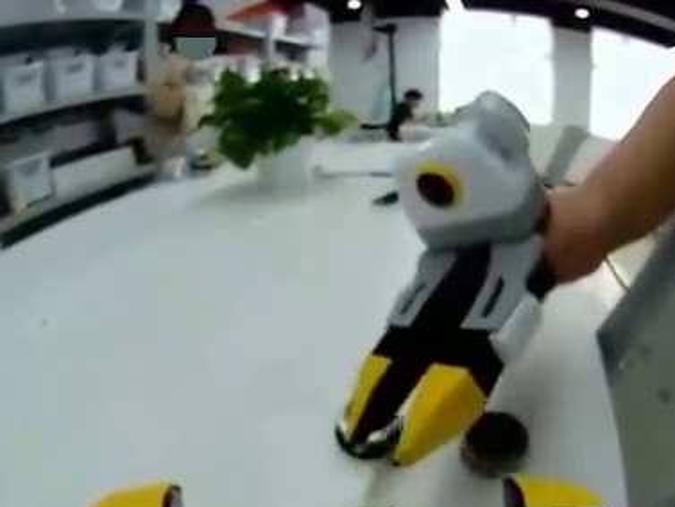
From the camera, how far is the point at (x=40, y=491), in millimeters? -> ~155mm.
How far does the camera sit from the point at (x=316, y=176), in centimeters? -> ~103.1cm.
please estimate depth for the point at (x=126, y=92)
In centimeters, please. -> ~196.8cm.
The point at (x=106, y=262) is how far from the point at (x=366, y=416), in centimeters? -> ~53.2cm.
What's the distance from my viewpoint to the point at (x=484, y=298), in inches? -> ~7.0in.
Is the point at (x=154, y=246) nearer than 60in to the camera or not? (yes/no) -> Yes.
